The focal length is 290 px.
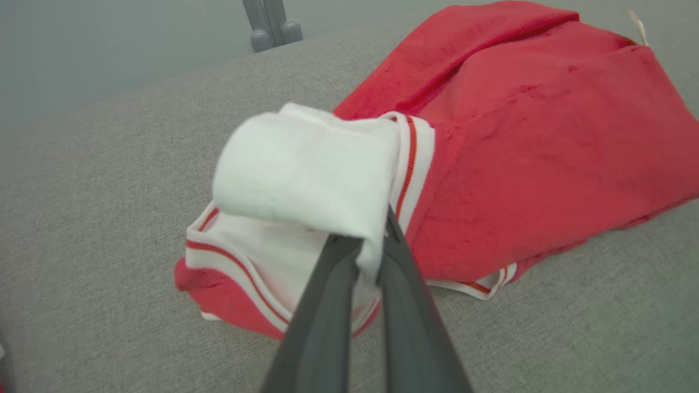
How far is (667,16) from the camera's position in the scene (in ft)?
1.08

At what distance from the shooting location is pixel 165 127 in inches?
9.88

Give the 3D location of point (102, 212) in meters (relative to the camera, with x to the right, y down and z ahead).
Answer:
(-0.176, 0.012, 0.207)

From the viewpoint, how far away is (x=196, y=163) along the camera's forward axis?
0.23 m

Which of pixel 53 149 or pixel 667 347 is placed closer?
pixel 667 347

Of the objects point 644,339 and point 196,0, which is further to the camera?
point 196,0

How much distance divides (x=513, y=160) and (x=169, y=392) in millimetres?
215

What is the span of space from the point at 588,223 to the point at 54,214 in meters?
0.35

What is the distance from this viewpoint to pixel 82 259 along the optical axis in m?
0.19

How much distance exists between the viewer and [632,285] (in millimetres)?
167

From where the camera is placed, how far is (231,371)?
0.507 feet

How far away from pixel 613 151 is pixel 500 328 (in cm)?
11.4

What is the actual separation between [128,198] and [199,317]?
0.11 meters

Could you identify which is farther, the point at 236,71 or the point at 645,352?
the point at 236,71

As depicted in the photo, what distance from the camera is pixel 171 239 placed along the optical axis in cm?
19.2

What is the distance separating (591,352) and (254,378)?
7.14 inches

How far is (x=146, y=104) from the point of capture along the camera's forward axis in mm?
279

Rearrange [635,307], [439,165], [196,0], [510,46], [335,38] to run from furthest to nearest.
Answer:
[196,0]
[335,38]
[510,46]
[635,307]
[439,165]

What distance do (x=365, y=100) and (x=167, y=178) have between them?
161mm

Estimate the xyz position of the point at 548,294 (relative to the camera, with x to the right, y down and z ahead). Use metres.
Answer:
(0.116, 0.057, 0.166)

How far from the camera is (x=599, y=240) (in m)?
0.18

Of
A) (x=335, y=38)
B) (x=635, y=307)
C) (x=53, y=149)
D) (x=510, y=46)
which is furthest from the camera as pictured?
(x=335, y=38)

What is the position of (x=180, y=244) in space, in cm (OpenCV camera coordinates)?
(-10.9, 3.1, 19.0)
